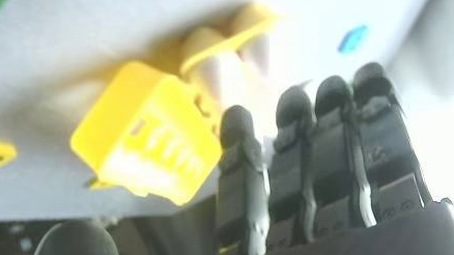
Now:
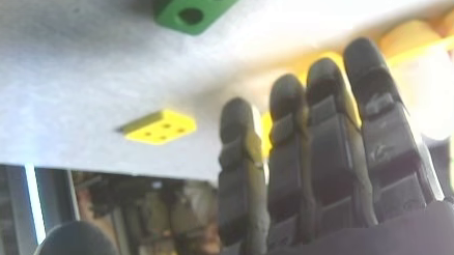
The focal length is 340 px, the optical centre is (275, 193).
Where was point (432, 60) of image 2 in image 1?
[223, 58]
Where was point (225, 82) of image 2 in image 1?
[31, 100]
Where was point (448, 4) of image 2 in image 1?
[229, 11]
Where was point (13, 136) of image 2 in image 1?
out of view
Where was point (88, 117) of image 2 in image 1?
out of view
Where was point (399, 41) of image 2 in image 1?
[193, 46]
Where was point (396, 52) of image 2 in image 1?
[192, 54]
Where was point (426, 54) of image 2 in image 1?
[217, 54]
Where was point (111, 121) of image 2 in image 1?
out of view
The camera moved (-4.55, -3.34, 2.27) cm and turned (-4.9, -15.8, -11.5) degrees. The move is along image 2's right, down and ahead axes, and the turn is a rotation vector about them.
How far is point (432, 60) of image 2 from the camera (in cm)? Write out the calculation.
In image 1: (223, 58)
Lens distortion: small
With the camera's turn undone = (223, 58) rotated by (4.9, 15.8, 11.5) degrees = (349, 23)
Disparity in x = 349 - 432 = -83 px
Pixels from centre = 349 - 275 = 74 px
Depth = (focal length × move right - pixels from centre × move ahead) / disparity = (340 × (-4.55) - 74 × 2.27) / (-83) = (-1547 - 167.98) / (-83) = -1714.98 / (-83) = 20.7 cm
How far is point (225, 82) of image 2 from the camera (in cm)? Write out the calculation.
In image 1: (31, 100)
Lens distortion: small
With the camera's turn undone = (31, 100) rotated by (4.9, 15.8, 11.5) degrees = (169, 49)
Disparity in x = 169 - 225 = -56 px
Pixels from centre = 169 - 275 = -106 px
Depth = (focal length × move right - pixels from centre × move ahead) / disparity = (340 × (-4.55) - (-106) × 2.27) / (-56) = (-1547 - (-240.62)) / (-56) = -1306.38 / (-56) = 23.3 cm
